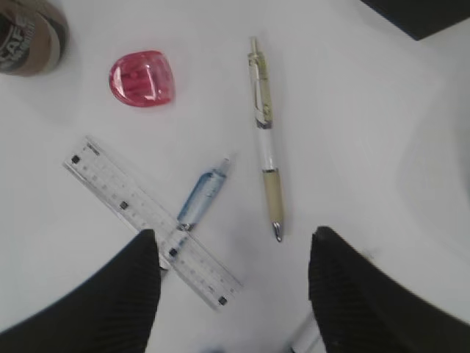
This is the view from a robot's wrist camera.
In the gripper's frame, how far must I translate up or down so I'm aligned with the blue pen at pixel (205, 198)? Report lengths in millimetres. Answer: 62 millimetres down
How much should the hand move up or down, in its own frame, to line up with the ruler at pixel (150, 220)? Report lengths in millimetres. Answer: 83 millimetres down
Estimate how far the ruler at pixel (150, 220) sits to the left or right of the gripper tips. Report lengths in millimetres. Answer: 62 millimetres left
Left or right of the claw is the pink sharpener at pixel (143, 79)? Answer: left
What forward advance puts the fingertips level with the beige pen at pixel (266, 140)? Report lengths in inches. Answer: about 5.8 inches
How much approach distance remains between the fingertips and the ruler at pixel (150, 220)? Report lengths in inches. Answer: about 5.5 inches
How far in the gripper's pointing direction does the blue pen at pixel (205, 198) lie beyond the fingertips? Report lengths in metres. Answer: about 0.135 metres
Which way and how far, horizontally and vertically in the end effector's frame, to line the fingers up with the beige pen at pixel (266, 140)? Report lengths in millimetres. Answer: 27 millimetres right, 22 millimetres down
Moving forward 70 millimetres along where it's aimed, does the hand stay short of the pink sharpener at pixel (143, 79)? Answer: yes
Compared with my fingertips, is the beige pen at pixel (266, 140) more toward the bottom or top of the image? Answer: top
